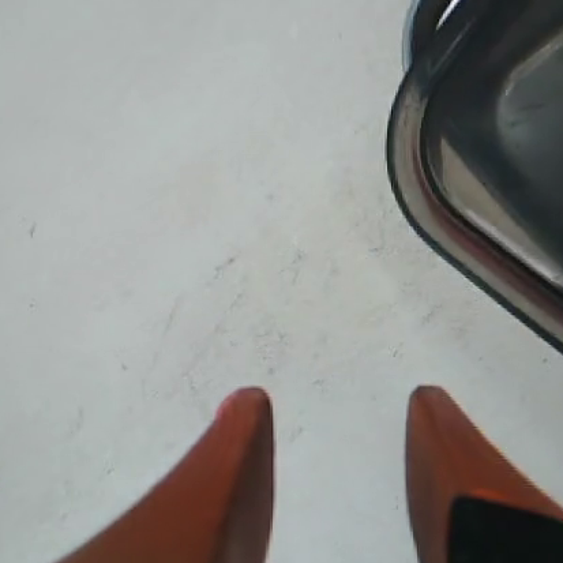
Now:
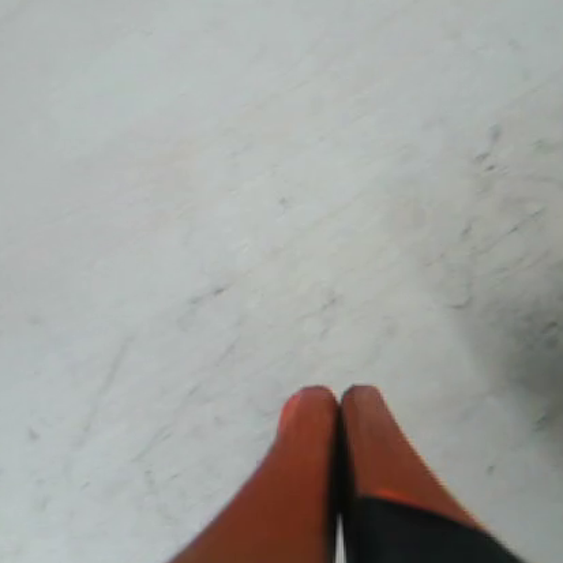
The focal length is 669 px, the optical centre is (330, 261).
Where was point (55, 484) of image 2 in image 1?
[139, 394]
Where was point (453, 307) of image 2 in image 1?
[372, 250]
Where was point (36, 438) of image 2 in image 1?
[127, 367]
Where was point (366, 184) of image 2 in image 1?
[317, 178]
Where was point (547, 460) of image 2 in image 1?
[434, 342]
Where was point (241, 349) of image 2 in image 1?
[245, 296]
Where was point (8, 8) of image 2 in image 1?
[104, 101]
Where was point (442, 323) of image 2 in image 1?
[366, 262]
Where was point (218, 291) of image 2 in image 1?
[230, 260]
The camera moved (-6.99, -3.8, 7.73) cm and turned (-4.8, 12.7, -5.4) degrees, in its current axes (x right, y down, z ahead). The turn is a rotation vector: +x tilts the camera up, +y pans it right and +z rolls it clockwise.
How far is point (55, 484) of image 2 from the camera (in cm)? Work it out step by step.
In image 1: (139, 394)
Lens distortion: small
With the camera's turn undone = (139, 394) rotated by (4.8, -12.7, 5.4) degrees = (-42, 319)
Parallax in y = 319 - 484 = -165 px
Pixels from centre = 319 - 261 = 58 px
Depth = (focal length * move down - pixels from centre * move ahead) / parallax = (669 * (-3.8) - 58 * 7.73) / (-165) = (-2542.2 - 448.34) / (-165) = -2990.54 / (-165) = 18.1 cm
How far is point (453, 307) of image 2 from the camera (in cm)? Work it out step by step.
In image 1: (372, 250)
Lens distortion: small
With the camera's turn undone = (372, 250) rotated by (4.8, -12.7, 5.4) degrees = (226, 190)
Parallax in x = 226 - 453 = -227 px
Pixels from centre = 226 - 330 = -104 px
Depth = (focal length * move right - pixels from centre * move ahead) / parallax = (669 * (-6.99) - (-104) * 7.73) / (-227) = (-4676.31 - (-803.92)) / (-227) = -3872.39 / (-227) = 17.1 cm
